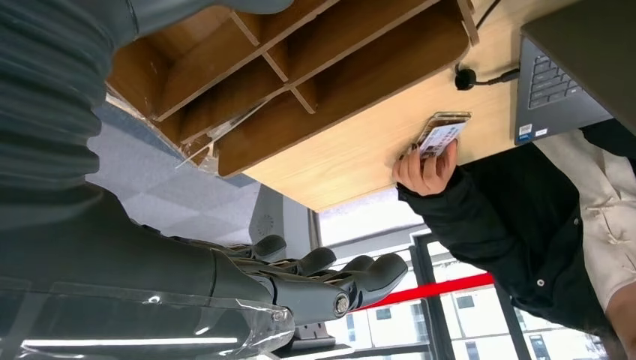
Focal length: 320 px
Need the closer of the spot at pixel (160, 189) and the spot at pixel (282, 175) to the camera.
spot at pixel (282, 175)
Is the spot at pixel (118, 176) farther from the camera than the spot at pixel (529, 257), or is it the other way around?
spot at pixel (118, 176)
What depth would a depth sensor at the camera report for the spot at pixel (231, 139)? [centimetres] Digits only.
26.2
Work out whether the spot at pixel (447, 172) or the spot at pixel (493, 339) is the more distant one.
spot at pixel (493, 339)
